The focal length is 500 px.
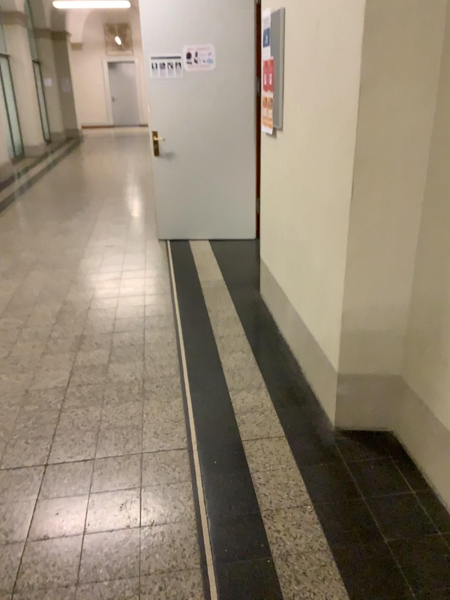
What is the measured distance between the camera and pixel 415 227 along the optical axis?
1938 millimetres

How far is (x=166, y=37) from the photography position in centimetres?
453

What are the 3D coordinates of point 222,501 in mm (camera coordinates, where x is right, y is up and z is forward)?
(-5, -796, 1918)

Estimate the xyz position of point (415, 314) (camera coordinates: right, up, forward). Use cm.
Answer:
(77, -8, 202)

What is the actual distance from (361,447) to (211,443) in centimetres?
66

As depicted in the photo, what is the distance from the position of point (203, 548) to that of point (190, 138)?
392 centimetres

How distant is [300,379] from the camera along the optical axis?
8.91 feet

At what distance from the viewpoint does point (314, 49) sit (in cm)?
220

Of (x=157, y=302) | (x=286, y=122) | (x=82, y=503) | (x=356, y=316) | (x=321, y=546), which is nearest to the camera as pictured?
(x=321, y=546)

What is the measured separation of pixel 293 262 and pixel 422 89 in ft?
3.97

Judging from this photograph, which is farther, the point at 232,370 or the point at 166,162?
the point at 166,162

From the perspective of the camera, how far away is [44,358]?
9.81ft

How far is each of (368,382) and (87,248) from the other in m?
3.42

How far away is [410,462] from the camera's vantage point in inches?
82.3

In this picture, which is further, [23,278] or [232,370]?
[23,278]

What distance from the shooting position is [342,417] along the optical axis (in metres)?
2.30

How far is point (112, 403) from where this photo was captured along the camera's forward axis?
2545 millimetres

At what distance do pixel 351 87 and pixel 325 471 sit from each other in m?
1.50

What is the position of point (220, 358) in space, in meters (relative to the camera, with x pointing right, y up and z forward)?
(-0.02, -0.38, 2.93)

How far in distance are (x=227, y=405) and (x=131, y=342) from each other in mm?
910

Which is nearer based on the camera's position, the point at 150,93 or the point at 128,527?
the point at 128,527

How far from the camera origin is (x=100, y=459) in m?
2.16

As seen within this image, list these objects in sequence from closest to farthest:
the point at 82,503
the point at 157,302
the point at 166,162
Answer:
the point at 82,503
the point at 157,302
the point at 166,162
